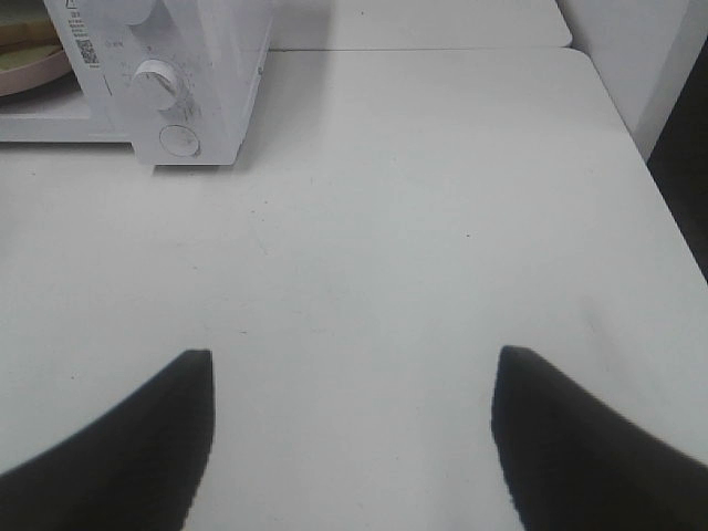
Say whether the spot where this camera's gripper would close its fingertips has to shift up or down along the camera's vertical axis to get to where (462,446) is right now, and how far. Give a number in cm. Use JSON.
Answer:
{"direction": "down", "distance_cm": 10.0}

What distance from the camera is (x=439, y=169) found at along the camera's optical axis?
1.805 feet

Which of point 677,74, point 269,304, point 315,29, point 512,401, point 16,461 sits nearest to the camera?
point 512,401

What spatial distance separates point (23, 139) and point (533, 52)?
592 mm

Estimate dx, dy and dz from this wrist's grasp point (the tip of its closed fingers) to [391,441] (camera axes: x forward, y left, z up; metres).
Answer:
(0.244, -0.024, -0.098)

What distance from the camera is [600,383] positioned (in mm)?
390

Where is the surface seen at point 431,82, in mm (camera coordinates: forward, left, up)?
(658, -93, 193)

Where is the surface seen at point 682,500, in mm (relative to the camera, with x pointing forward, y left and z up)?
(65, -38, -30)

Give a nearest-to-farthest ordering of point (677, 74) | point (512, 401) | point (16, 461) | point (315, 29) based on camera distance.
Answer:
point (512, 401), point (16, 461), point (677, 74), point (315, 29)

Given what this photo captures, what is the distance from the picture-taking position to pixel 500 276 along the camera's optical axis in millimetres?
457

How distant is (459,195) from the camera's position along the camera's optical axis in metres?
0.52

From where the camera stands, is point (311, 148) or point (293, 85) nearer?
point (311, 148)

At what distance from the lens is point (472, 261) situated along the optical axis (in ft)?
1.53

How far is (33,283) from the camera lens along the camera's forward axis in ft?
1.52

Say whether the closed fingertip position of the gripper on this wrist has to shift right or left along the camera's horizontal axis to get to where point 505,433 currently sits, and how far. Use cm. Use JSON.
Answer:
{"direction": "right", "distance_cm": 3.1}

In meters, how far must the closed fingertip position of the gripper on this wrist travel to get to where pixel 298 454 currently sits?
0.27

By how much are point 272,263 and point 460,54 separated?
400 mm

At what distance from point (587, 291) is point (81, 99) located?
0.51 m

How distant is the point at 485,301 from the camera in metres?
0.44

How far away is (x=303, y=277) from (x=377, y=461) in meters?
0.16

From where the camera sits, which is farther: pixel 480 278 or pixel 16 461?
pixel 480 278

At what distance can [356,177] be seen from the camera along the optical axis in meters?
0.55

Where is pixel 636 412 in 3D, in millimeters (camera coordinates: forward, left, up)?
(375, -190, -112)

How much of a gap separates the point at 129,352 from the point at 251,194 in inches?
7.33

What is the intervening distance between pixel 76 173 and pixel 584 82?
56.7cm

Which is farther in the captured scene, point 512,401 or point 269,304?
point 269,304

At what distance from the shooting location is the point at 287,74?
675 millimetres
